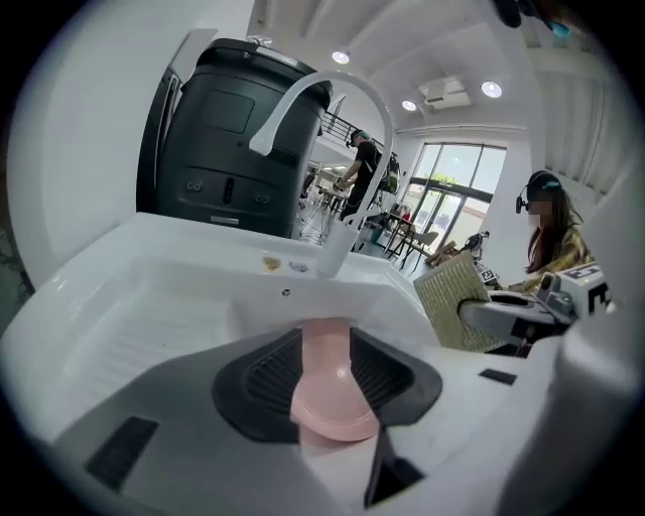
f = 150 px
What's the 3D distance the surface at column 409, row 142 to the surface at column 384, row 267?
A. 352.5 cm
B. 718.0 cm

B

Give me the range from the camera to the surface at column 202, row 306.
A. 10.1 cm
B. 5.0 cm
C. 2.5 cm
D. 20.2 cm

D

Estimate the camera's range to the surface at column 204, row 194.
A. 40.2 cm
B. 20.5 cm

A

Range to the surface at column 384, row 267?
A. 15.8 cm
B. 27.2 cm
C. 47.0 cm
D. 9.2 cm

C

